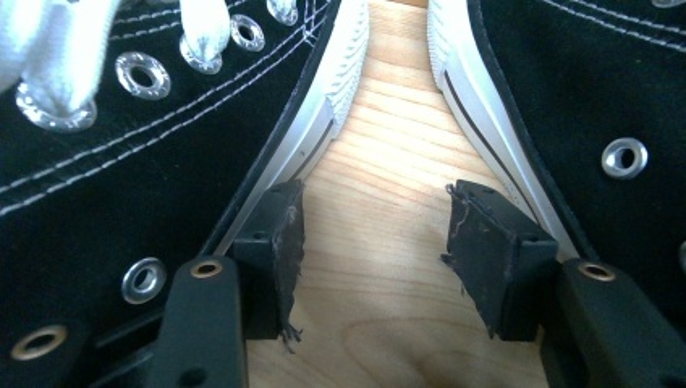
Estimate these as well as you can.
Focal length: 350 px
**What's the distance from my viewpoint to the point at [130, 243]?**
0.070 meters

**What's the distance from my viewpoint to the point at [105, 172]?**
0.064 meters

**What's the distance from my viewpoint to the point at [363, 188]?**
0.121 meters

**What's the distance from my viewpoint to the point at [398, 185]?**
0.121 meters

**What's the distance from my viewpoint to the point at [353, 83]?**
0.124 meters

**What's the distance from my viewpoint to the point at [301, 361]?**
0.093 meters

